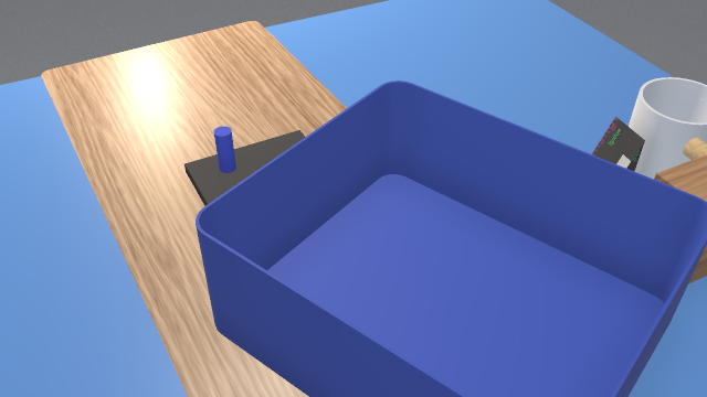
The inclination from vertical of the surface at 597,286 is 90 degrees.
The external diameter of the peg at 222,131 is 1.7 centimetres.
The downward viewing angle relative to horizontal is 41 degrees.
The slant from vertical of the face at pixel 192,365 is 90 degrees.
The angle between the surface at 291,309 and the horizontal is 90 degrees.
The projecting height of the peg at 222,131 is 4.5 centimetres.
